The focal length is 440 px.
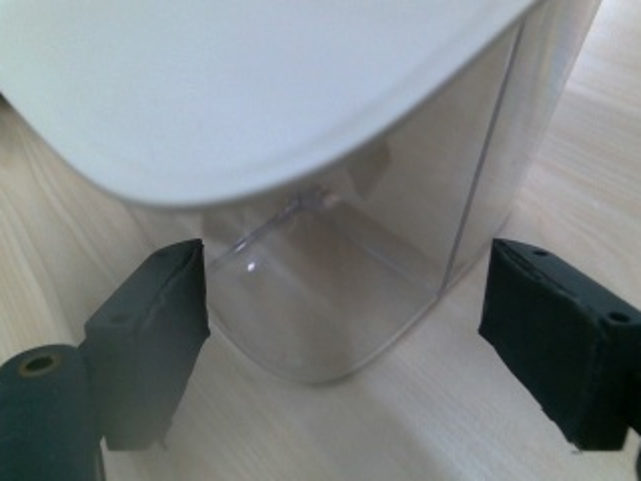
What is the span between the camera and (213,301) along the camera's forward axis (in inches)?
7.66

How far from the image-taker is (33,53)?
126 mm

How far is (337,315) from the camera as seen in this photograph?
18.5 centimetres

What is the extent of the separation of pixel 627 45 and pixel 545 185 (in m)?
0.161

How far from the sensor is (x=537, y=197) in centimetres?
21.9

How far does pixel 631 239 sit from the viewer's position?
199 millimetres

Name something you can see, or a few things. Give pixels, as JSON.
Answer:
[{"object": "lid", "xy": [215, 91]}]

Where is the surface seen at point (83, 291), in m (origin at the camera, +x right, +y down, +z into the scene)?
(-0.113, 0.024, 0.204)

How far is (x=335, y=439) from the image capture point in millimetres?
154

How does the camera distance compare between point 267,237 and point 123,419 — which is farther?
point 267,237

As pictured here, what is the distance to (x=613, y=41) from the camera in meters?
0.306

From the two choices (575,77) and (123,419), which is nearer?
(123,419)

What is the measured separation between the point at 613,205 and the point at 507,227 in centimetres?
5.3

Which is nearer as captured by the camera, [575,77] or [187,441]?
[187,441]

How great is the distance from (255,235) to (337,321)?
6.3cm

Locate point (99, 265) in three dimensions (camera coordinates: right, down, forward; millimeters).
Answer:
(-110, 13, 213)

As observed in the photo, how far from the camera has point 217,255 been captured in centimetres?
21.1

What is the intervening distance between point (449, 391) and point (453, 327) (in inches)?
1.06
